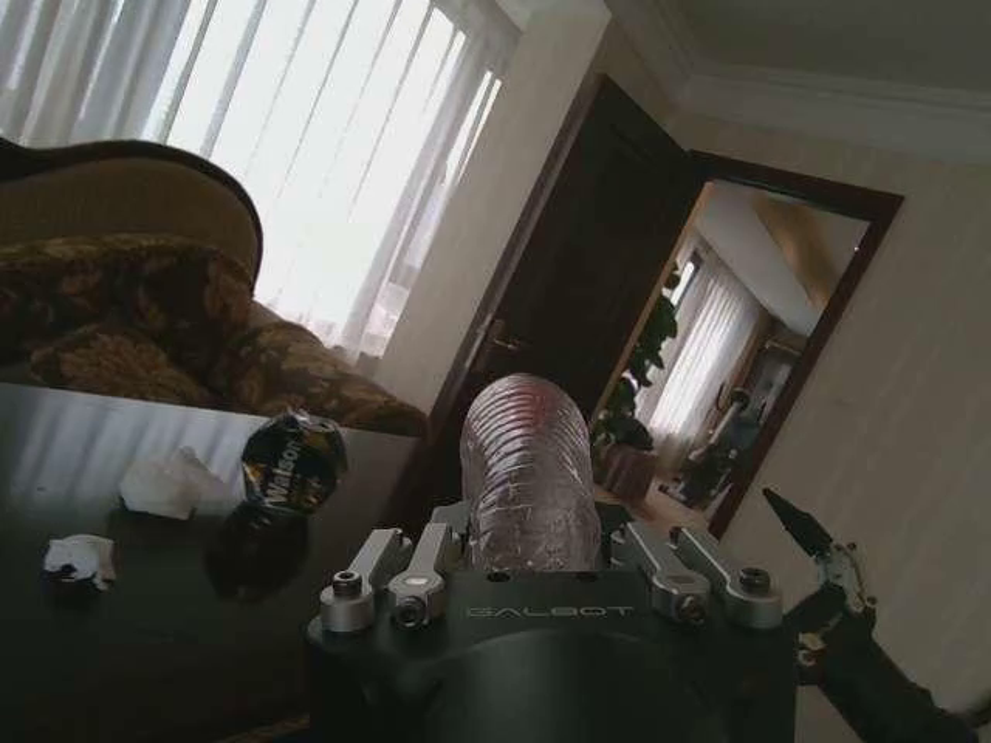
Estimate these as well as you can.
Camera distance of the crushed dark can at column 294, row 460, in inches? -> 23.4 in
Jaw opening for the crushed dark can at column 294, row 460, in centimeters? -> 9.6 cm
